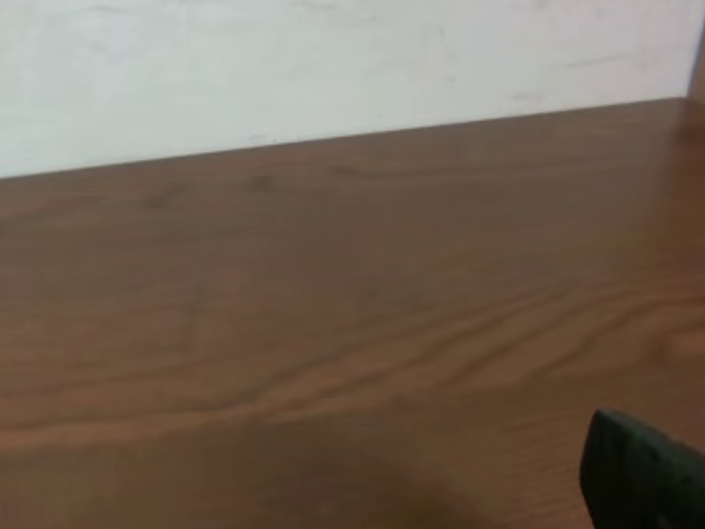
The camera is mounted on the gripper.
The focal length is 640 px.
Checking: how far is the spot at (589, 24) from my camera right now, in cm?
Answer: Around 61.5 centimeters.
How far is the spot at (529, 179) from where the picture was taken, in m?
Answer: Maybe 0.532 meters.
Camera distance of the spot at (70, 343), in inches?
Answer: Its depth is about 14.0 inches.
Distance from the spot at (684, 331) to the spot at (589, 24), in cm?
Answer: Around 34.9 centimeters, point to point.
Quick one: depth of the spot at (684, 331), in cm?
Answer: The camera is 37.8 centimeters from the spot at (684, 331).
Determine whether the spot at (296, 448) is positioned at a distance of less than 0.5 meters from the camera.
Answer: Yep.
